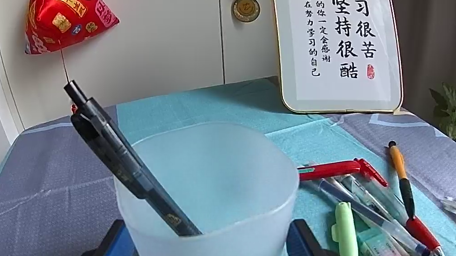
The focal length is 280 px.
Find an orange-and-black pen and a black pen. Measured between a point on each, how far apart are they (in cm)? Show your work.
Orange-and-black pen: at (404, 182), depth ≈ 20.2 cm
Black pen: at (126, 162), depth ≈ 10.6 cm
Offset in the image plane ≈ 20.5 cm
Depth offset = 20.2 − 10.6 = 9.6 cm
Total distance = √(offset in the image plane² + depth offset²) = √(20.5² + 9.6²) = 22.6 cm
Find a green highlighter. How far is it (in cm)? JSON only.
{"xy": [345, 234], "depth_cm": 17.2}
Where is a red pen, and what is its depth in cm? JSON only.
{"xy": [338, 169], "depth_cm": 22.3}
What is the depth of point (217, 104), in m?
0.385
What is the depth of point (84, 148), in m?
0.307
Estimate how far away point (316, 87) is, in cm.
33.8
